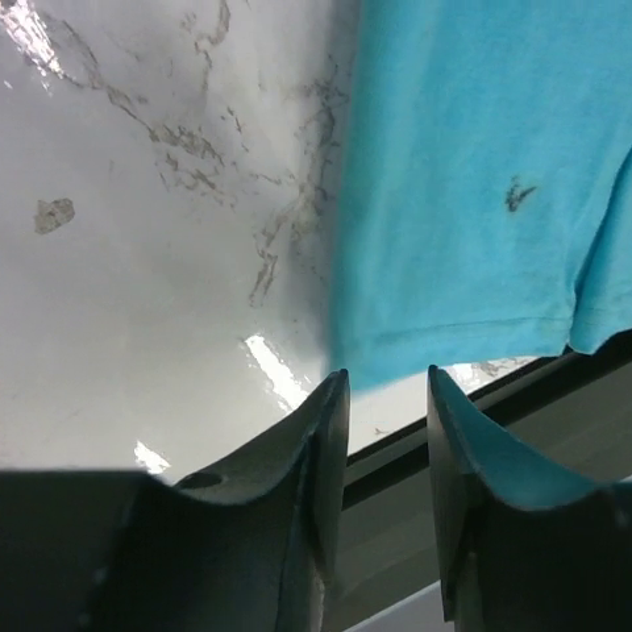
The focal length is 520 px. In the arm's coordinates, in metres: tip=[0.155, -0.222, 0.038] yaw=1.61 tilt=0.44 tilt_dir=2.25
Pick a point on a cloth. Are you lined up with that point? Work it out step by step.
Cloth: at (572, 174)
Where the gripper would land: (359, 335)
Error right in the picture ≈ 0.073 m
Error up in the picture ≈ 0.044 m
Picture right, in the arm's axes = (cos(yaw), sin(yaw)) = (cos(1.61), sin(1.61)) = (-0.039, 0.999)
Picture up, in the arm's axes = (-sin(yaw), cos(yaw)) = (-0.999, -0.039)
Move = error right × picture right + error up × picture up = 0.073 × (-0.039, 0.999) + 0.044 × (-0.999, -0.039) = (-0.047, 0.071) m
Goal = tip + move = (0.155, -0.222) + (-0.047, 0.071) = (0.108, -0.151) m
Distance to move = √((-0.047)² + 0.071²) = 0.085 m
Lined up (within 0.02 m)? 0.085 ≥ 0.02, so no
